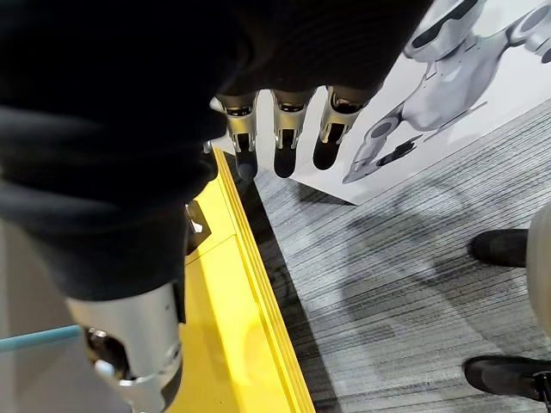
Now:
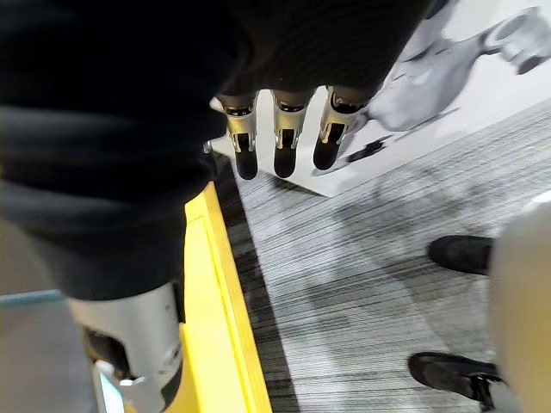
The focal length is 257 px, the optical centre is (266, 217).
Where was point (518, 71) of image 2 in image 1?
[542, 61]
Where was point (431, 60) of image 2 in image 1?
[461, 57]
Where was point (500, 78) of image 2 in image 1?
[525, 69]
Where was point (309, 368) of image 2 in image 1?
[355, 384]
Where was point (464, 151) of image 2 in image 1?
[493, 144]
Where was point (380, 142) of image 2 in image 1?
[411, 143]
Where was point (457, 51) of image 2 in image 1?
[485, 46]
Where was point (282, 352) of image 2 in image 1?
[324, 369]
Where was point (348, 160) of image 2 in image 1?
[378, 164]
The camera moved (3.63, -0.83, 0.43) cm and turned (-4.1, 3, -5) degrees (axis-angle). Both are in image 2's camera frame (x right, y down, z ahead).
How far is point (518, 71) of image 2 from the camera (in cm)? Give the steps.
In image 1: (542, 61)
Lens distortion: too large to triangulate
Depth by eye ≈ 30.9 cm
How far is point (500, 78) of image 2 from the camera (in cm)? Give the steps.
In image 1: (525, 69)
Lens distortion: too large to triangulate
Depth by eye ≈ 31.6 cm
